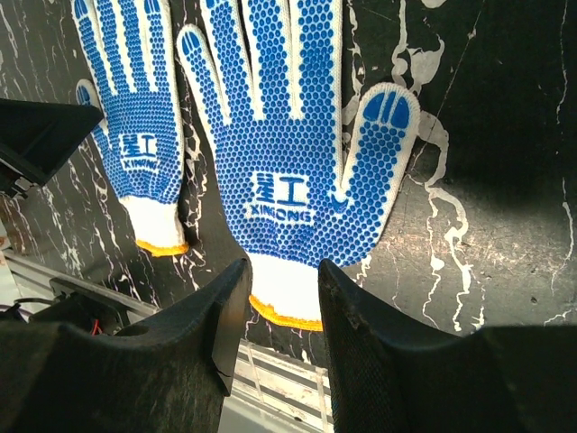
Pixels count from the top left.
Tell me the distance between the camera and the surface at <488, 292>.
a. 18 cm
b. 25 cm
a. 18 cm
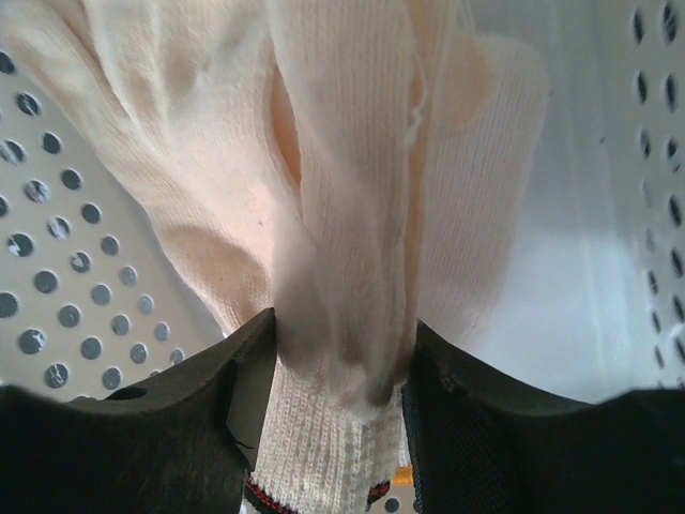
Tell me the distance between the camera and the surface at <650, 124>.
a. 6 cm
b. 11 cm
b. 11 cm
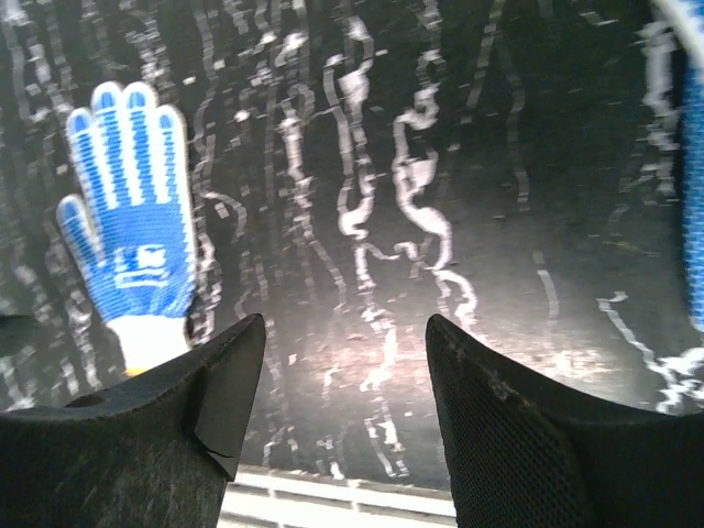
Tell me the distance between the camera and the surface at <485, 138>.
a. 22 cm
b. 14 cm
a. 22 cm
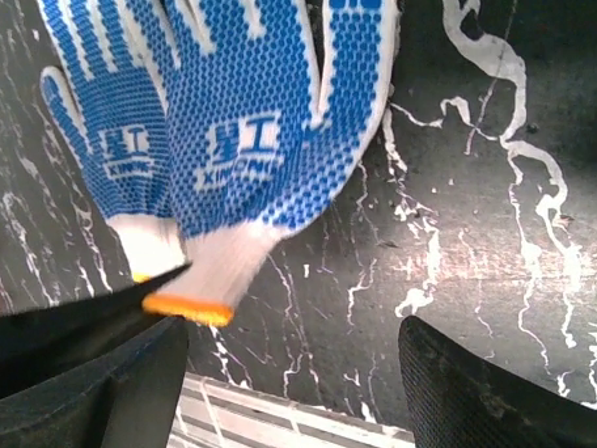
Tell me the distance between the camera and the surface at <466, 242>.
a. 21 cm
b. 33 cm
a. 21 cm
